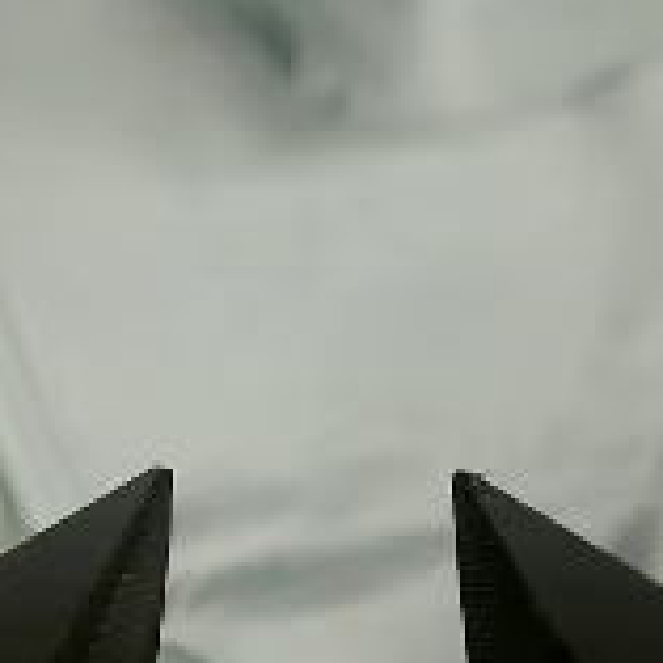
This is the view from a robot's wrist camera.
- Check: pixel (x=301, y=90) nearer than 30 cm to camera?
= Yes
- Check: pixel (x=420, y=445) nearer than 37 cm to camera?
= Yes
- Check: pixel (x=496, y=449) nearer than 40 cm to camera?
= Yes
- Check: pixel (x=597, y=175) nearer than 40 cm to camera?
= Yes
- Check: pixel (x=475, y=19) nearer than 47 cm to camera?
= Yes
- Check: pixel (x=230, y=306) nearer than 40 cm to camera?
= Yes
